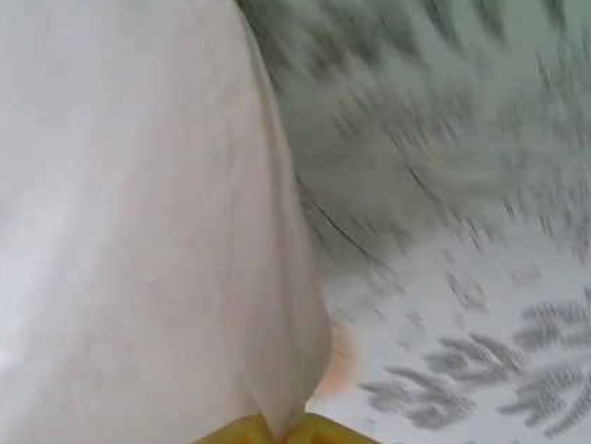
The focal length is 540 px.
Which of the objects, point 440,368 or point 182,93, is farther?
point 182,93

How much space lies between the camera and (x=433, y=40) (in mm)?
183

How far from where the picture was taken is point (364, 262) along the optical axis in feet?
0.597

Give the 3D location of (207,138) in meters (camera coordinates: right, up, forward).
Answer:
(-0.032, 0.030, 0.195)

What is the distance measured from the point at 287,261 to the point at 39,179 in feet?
0.383

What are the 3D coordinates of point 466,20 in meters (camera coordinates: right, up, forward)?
(0.056, 0.066, 0.181)

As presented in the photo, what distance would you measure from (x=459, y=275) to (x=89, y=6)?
17.5 centimetres

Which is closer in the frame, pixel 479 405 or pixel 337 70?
pixel 479 405

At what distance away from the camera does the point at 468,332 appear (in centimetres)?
17.2

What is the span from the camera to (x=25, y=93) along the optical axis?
223mm

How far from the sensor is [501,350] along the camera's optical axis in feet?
0.555

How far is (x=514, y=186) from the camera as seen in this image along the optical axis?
0.568ft

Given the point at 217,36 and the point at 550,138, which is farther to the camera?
the point at 217,36

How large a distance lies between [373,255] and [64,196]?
4.94 inches

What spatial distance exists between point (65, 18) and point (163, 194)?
8.7cm

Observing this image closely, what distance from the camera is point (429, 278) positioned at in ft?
0.579

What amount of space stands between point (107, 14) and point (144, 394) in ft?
0.486

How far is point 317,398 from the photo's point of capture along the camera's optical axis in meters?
0.181

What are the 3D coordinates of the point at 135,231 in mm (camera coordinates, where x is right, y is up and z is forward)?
(-61, -3, 204)

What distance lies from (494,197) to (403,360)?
5.9 cm

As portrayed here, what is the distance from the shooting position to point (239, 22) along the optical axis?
192mm
